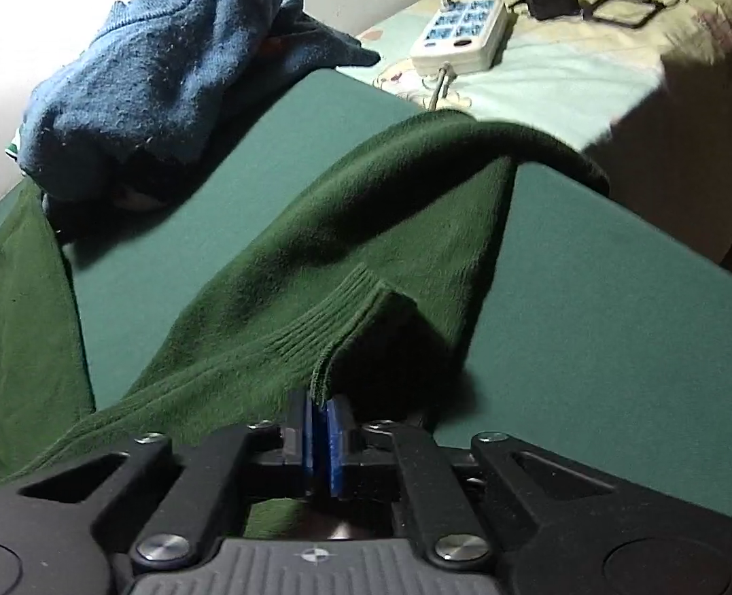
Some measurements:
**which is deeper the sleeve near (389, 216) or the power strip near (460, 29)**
the power strip

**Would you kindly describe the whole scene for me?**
A green knitted garment is spread over a green tabletop, with a black gripper with blue-lined fingers in the foreground at its ribbed edge. A crumpled blue garment lies at the upper left. Beyond the tabletop, a white device with blue details and a cord rests on a pale patterned cloth.

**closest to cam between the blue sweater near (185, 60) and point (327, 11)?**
The blue sweater near (185, 60) is closer to the camera.

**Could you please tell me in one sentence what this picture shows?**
A black gripper is at the ribbed edge of a green garment lying on a green surface, with a blue piece of clothing bundled up behind it.

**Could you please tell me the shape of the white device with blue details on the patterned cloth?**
Roughly rectangular, with rounded corners.

